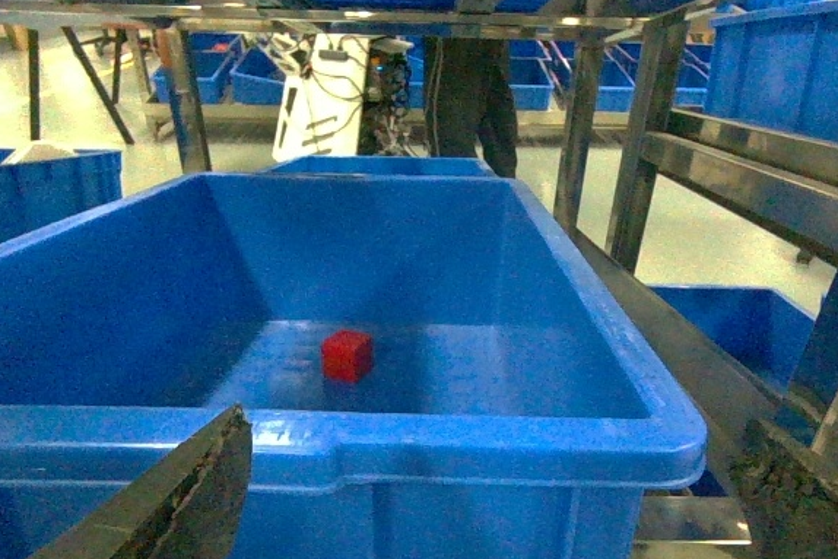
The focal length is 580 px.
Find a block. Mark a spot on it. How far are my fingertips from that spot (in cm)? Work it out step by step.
Where the fingertips would meet: pixel (494, 429), depth ≈ 10.1 cm
Block: pixel (346, 356), depth ≈ 53.8 cm
Forward = object depth - fingertip depth = 53.8 - 10.1 = 43.7 cm
Right of the fingertips ≈ -9.8 cm
Down from the fingertips ≈ 3.2 cm
Straight-line distance = √(forward² + right² + down²) = √(43.7² + (-9.8)² + 3.2²) = 44.9 cm
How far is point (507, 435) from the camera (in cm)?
18.3
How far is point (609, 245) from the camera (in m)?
1.054
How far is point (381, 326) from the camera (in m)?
0.667
